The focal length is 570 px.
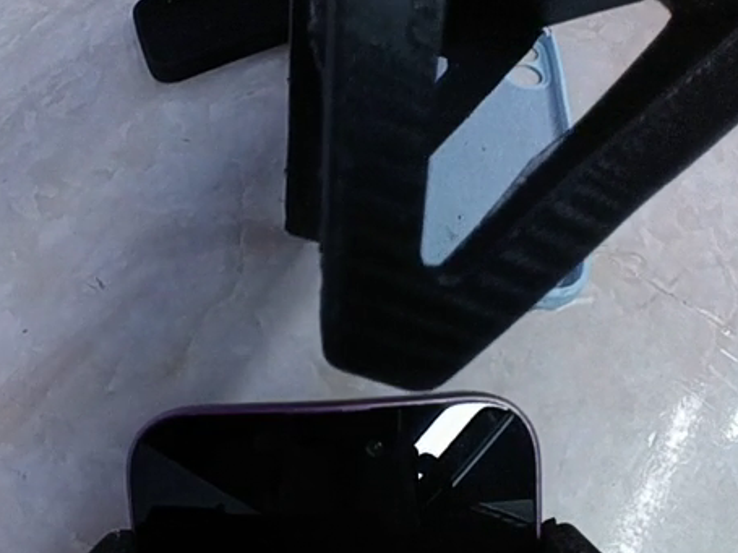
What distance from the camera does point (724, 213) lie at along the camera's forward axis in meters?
0.21

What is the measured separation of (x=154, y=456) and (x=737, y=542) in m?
0.19

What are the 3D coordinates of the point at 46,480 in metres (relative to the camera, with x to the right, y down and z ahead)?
(-0.111, 0.071, 0.168)

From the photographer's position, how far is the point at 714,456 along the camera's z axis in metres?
0.17

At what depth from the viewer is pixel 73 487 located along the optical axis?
16.7 centimetres

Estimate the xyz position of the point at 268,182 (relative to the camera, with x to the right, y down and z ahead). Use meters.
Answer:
(-0.040, -0.037, 0.223)

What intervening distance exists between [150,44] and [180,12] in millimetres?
28

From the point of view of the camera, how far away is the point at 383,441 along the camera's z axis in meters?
0.09

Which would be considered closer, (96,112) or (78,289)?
(78,289)

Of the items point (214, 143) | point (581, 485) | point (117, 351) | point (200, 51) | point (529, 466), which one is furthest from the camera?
point (200, 51)

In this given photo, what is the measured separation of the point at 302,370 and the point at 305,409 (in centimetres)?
9.8

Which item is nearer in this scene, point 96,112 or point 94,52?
point 96,112

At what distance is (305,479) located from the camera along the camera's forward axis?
0.291 feet

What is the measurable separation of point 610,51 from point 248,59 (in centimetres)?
18.2

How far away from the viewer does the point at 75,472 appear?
0.557 ft

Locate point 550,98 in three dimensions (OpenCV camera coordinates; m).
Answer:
(0.082, -0.080, 0.242)

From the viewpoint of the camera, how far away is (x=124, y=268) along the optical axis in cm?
20.6

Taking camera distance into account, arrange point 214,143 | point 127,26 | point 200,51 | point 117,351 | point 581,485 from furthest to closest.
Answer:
1. point 127,26
2. point 200,51
3. point 214,143
4. point 117,351
5. point 581,485

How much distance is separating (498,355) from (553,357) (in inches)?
0.77

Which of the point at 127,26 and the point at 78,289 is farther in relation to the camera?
the point at 127,26

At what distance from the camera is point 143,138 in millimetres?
238

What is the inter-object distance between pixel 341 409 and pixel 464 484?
0.02m

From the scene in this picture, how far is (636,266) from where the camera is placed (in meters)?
0.20
